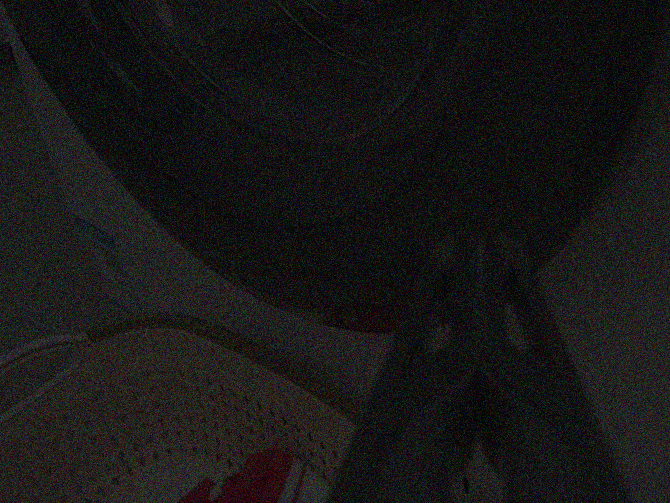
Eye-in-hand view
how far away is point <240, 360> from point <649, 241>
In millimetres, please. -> About 311 mm
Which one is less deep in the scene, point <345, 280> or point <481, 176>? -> Point <481, 176>
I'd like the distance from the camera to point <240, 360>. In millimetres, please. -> About 523 mm
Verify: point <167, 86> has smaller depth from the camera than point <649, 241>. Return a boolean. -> False
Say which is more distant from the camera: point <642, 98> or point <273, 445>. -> Point <273, 445>
